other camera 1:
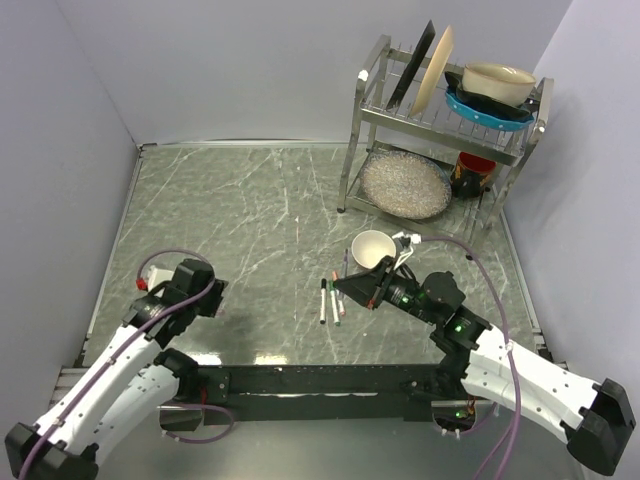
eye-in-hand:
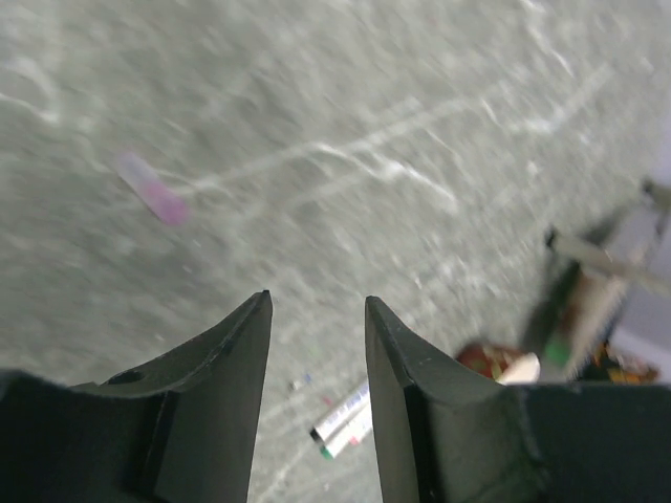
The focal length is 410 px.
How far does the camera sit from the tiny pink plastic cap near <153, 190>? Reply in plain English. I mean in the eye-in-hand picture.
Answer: Maybe 0.192 meters.
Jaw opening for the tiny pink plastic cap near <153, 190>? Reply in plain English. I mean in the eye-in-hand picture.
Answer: 0.013 meters
